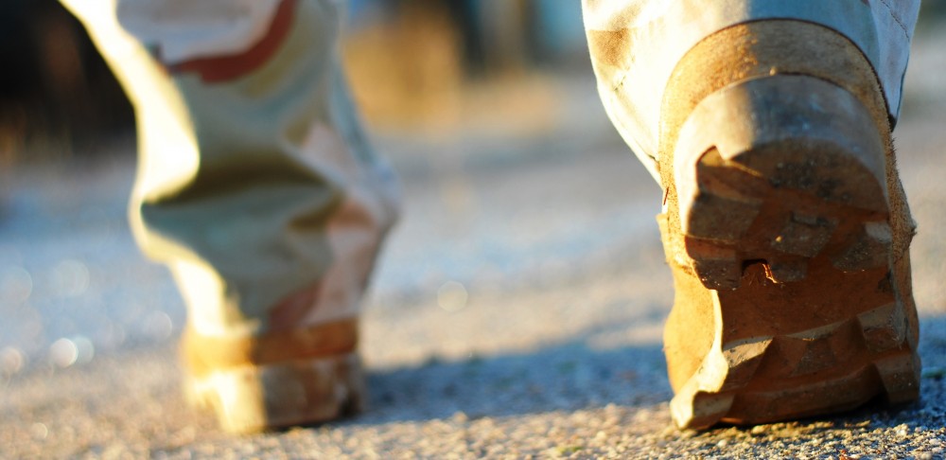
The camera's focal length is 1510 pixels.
Tell me the distance between the camera and the surface at [832, 173]. I need it in centimetres. Just the number.
63.0
Please report the distance between the lens and the surface at [695, 2]. I need it in centimetres. Just the number.
68.6
Find the depth of the tan combat boot located at [783, 231]. I need it in centimetres. Just the number.
64.7
Calculate the distance from the tan combat boot located at [783, 231] to the surface at [671, 41]. I need it in centimetres. Just the number.
10.9
Based on this photo, what's the distance between the surface at [888, 6] and the surface at [832, 173]? I need it in centimetres. Just the number.
12.1
